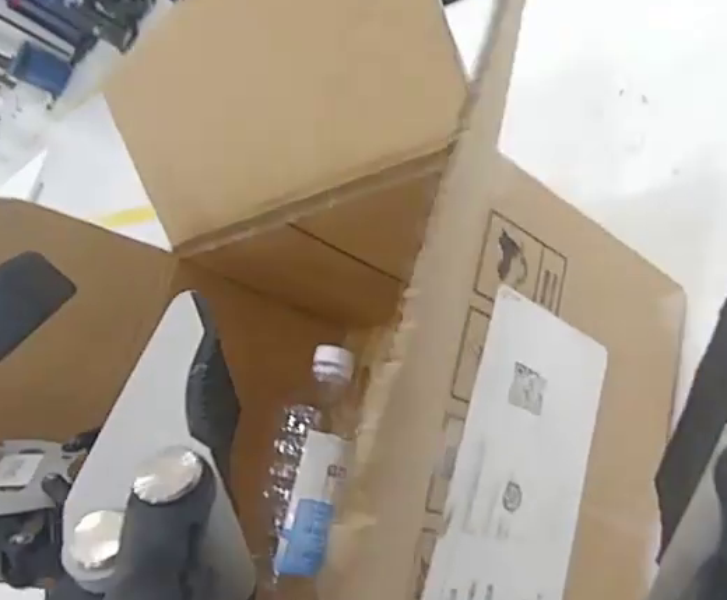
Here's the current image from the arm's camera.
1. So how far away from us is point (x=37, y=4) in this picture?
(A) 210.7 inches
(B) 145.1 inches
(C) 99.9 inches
A
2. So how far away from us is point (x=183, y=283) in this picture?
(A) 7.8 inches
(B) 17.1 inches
B
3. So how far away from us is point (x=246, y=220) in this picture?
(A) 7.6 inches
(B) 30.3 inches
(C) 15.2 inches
C
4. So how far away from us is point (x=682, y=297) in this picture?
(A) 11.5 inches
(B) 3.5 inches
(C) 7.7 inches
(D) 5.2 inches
A
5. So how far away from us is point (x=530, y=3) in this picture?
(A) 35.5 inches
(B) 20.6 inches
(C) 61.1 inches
B
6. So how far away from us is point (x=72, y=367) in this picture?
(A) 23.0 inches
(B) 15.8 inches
B
